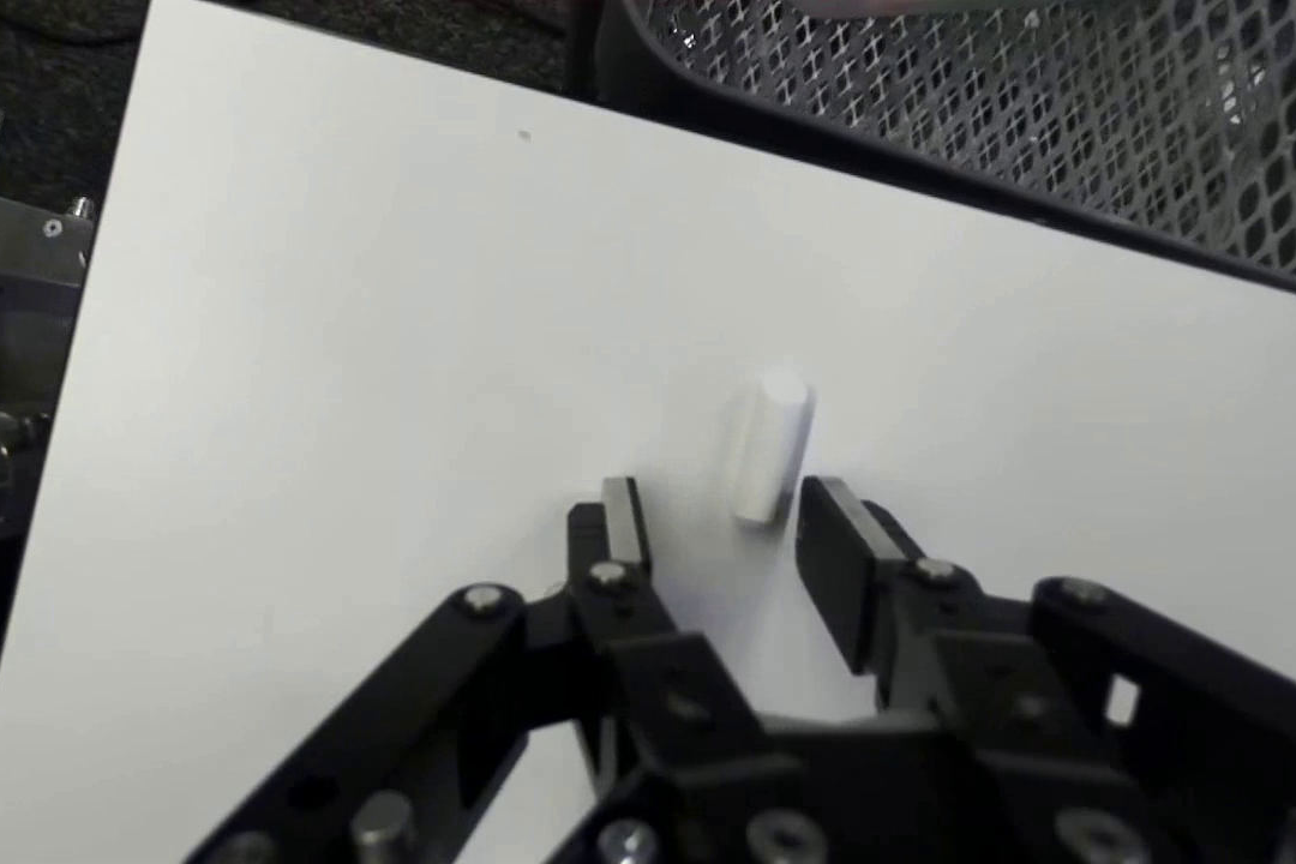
**Question:** How big is the eraser along its longest side?
**Answer:** 33 millimeters

**Question:** Could you tell me whether the eraser would fit into a gap 27 millimeters wide? Yes or no?
**Answer:** Yes

**Question:** Checking: how far is the eraser from my camera right now?
**Answer:** 169 millimeters

